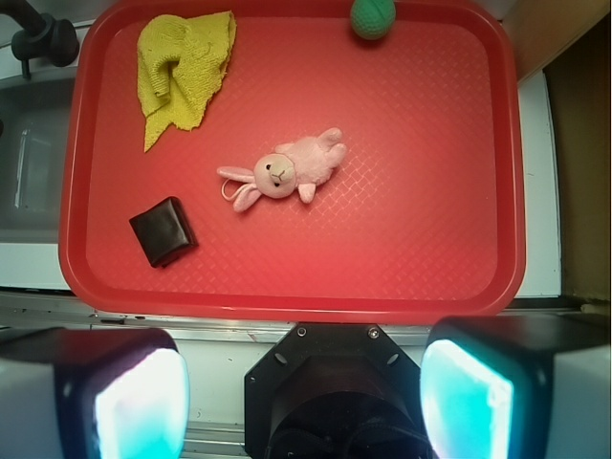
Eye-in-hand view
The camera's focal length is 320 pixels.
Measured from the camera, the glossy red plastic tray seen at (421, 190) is 11.2 inches away.
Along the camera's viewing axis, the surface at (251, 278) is 11.1 inches out.
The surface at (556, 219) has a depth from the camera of 11.2 inches.
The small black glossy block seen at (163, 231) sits 10.2 inches from the camera.
